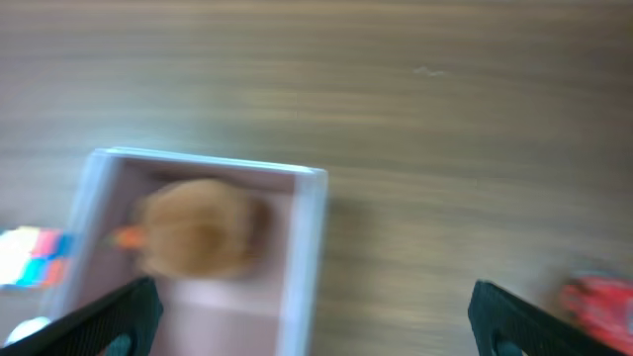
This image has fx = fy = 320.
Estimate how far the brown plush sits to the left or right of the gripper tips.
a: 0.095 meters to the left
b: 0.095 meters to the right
a
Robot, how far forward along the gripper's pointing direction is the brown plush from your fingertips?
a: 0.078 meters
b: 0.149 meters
b
